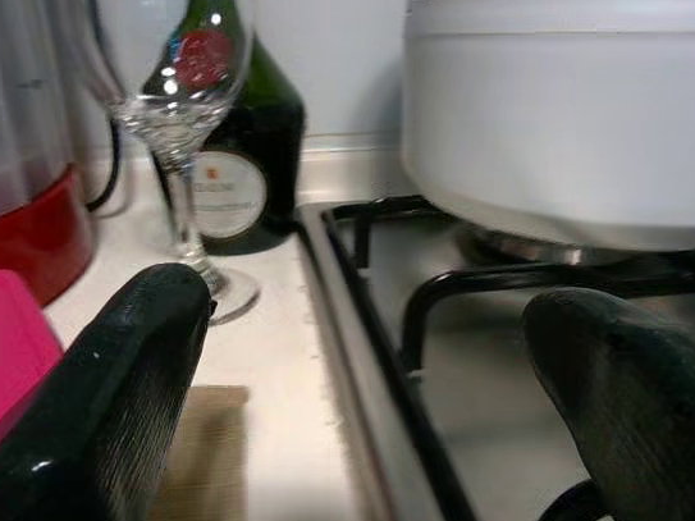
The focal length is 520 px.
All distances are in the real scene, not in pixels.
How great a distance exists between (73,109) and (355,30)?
204 millimetres

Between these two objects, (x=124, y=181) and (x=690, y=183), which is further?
(x=124, y=181)

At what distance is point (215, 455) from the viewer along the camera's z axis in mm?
161

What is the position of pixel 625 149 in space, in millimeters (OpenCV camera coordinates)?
(96, -38, 181)

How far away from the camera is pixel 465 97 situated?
21.1 centimetres

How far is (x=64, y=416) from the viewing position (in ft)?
0.180

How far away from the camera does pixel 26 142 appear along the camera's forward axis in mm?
242

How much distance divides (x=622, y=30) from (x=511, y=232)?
0.082 meters

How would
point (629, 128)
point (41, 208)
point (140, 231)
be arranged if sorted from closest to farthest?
point (629, 128) → point (41, 208) → point (140, 231)

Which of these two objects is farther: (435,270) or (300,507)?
(435,270)

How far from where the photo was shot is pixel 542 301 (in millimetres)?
97

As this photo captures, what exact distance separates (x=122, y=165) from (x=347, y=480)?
30.2 cm

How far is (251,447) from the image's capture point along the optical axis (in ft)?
0.541

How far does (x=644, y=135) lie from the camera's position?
0.178 metres

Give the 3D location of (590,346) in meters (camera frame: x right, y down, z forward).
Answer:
(0.037, 0.013, 0.081)

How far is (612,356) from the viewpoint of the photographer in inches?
2.99

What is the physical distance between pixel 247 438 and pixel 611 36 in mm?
177

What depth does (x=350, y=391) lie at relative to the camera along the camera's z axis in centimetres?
18.9

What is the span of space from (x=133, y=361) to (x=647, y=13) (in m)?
0.182

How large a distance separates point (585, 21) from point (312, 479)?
0.171 meters

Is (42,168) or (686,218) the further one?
(42,168)

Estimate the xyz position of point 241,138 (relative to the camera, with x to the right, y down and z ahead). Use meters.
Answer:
(-0.059, -0.066, 0.280)

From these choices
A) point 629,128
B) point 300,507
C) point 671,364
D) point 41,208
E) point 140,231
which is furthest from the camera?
point 140,231
